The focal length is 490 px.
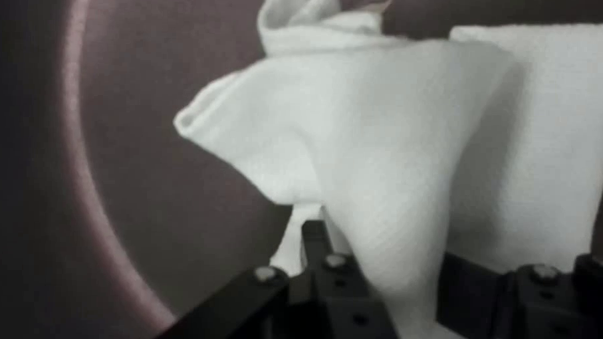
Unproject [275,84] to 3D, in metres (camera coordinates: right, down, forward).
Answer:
(-0.008, -0.025, 0.142)

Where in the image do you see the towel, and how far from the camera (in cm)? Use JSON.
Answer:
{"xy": [387, 125], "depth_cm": 13.0}

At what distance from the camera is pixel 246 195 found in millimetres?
180

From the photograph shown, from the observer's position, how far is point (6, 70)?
0.163m

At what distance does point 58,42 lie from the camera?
0.171m

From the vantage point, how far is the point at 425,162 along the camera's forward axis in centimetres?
12.7

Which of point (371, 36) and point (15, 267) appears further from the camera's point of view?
point (15, 267)

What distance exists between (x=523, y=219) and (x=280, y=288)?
0.262ft

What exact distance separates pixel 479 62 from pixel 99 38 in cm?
12.8

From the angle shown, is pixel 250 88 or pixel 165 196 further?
pixel 165 196

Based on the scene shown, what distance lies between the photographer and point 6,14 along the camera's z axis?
159 mm

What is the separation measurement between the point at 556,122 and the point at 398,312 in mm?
70

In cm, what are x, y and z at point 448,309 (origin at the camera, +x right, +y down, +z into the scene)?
(4.1, 3.9, 13.8)

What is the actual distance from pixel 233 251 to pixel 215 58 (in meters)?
0.073

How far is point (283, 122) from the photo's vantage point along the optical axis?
148mm

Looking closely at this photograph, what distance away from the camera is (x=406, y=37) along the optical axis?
163mm

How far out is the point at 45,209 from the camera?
6.85 inches

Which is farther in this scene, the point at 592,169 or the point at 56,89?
the point at 56,89
